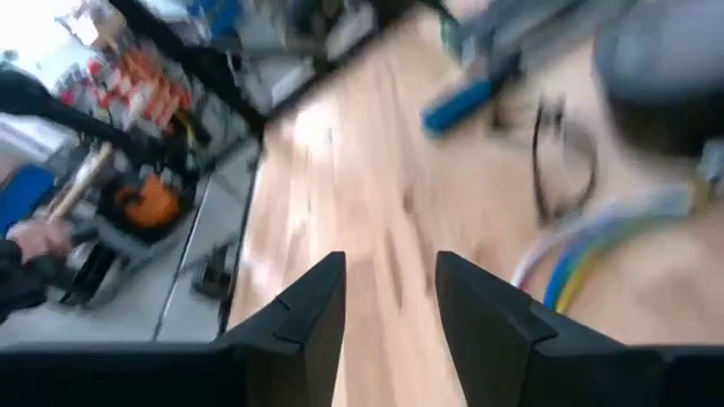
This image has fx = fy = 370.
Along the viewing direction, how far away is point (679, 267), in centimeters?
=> 20.9cm
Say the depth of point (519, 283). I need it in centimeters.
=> 26.2cm
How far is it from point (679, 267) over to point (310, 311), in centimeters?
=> 24.1cm
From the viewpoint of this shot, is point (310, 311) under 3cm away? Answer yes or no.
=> No
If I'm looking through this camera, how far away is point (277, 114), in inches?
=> 32.5in
